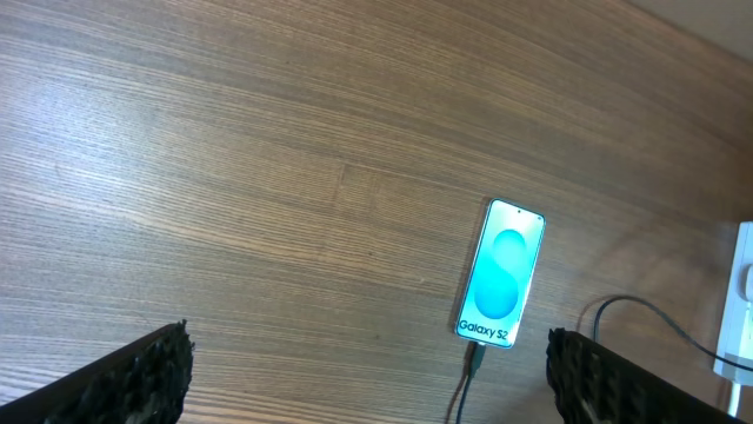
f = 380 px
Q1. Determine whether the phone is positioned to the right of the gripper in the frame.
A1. yep

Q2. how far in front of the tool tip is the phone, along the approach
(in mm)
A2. The phone is 250 millimeters ahead.

